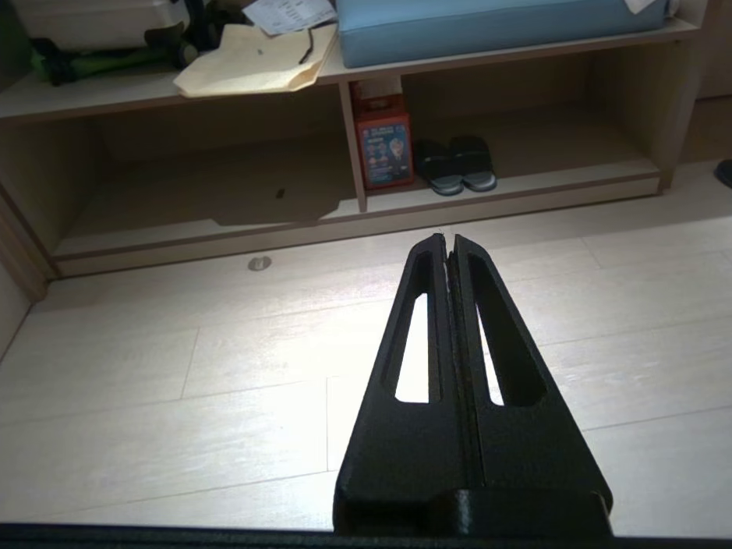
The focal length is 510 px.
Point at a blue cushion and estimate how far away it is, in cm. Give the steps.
Pixel: (403, 25)
Edges: (339, 27), (660, 27)
Span in the image = 660 - 339 = 321 px
Actual span ≈ 70.5 cm
Depth = focal length × actual span / span in the image = 510 × 70.5 / 321 = 112.0 cm
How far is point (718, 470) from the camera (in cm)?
79.0
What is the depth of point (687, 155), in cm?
150.5
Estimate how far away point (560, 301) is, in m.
1.102
